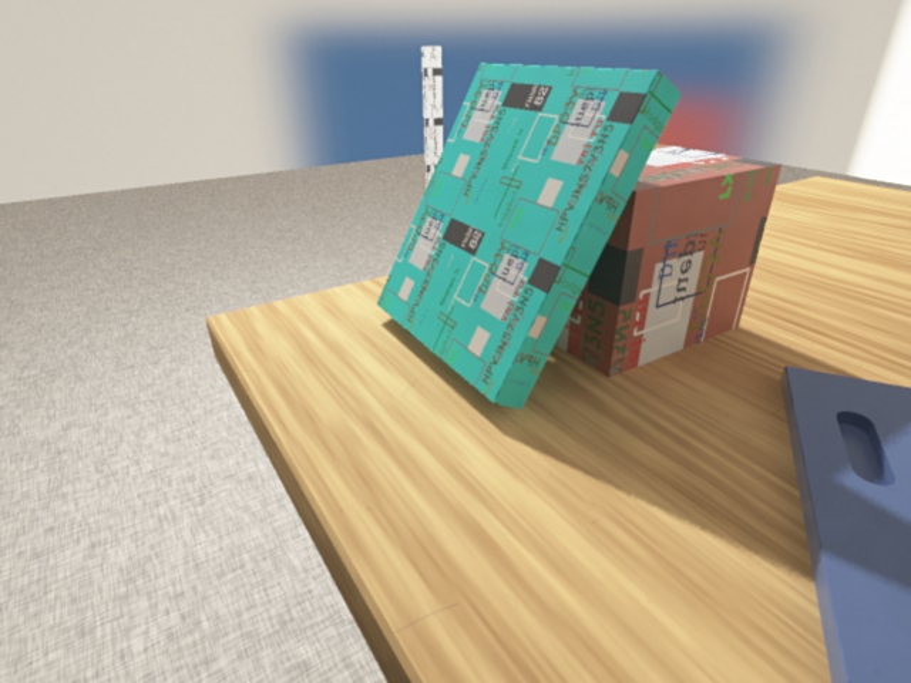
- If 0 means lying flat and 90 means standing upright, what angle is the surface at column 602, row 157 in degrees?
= 60
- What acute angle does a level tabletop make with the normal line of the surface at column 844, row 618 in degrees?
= 90
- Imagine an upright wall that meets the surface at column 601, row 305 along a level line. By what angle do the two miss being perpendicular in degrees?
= 90
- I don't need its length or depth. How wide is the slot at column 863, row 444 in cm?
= 1.3
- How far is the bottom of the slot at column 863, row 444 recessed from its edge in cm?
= 0.6
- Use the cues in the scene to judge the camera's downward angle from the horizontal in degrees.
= 28
